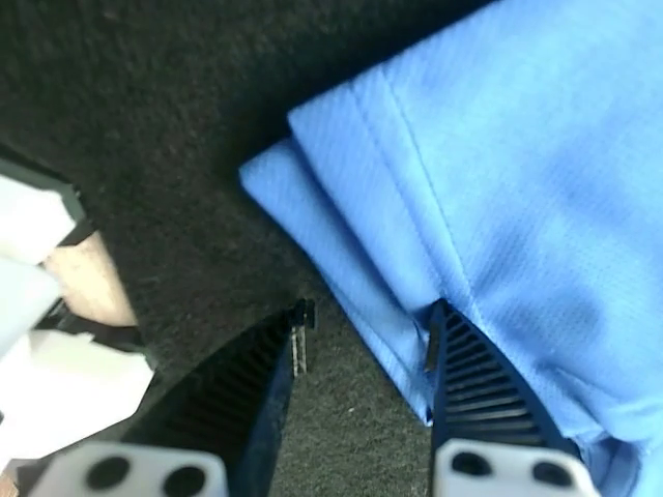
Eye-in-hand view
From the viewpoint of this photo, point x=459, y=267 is 0.129 metres away.
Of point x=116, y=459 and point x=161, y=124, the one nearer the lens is point x=116, y=459.
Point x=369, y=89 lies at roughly 0.103 metres from the camera.
